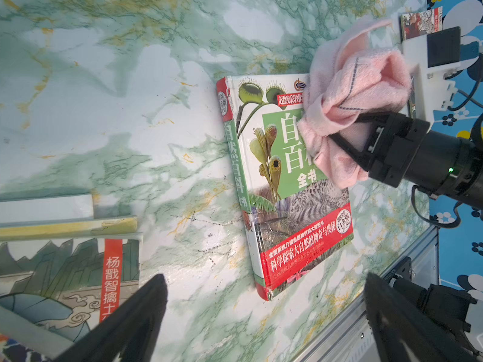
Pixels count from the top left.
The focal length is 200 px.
Give the book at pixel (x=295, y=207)'s location relative to the fingertip point as (x, y, z) in centimetres; axes follow the camera with x right, y down, z forward. -> (4.5, -0.4, 17.6)
